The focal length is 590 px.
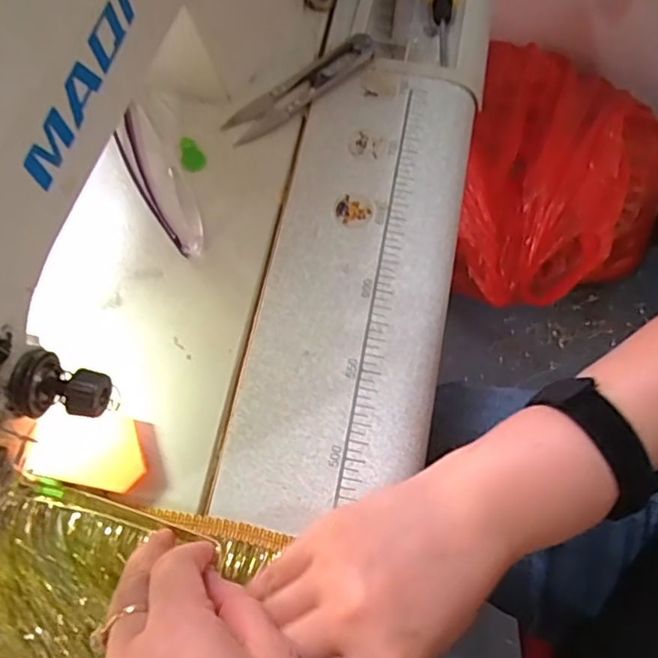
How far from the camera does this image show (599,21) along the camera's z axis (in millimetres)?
999

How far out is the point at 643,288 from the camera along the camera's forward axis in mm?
1105

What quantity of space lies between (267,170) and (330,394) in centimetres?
15.5

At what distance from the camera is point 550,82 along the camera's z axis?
102.0 cm

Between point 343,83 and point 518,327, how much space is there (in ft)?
2.600

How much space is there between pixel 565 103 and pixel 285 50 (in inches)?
28.21

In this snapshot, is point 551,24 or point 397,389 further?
point 551,24

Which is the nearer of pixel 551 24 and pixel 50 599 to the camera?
pixel 50 599

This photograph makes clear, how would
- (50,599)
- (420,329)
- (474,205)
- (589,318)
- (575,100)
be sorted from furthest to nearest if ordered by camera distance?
1. (589,318)
2. (575,100)
3. (474,205)
4. (420,329)
5. (50,599)

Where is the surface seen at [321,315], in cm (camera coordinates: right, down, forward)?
(-0.5, -0.8, 35.4)

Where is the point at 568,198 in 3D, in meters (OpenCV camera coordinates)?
(0.339, -0.185, 0.840)

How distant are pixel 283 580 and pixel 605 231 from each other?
753 millimetres

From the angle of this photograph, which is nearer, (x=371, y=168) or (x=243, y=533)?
(x=243, y=533)

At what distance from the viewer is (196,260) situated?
364mm

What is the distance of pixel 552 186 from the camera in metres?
0.851

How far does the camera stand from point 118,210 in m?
0.372

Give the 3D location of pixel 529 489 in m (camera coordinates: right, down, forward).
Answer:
(0.092, 0.073, 0.271)

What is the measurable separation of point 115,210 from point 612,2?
945 millimetres

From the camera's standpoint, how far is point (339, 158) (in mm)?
393

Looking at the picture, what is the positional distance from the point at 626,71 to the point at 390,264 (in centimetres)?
97.5

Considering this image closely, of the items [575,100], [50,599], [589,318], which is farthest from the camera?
[589,318]

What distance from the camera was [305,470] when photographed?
0.323 meters

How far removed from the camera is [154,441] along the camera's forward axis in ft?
1.077
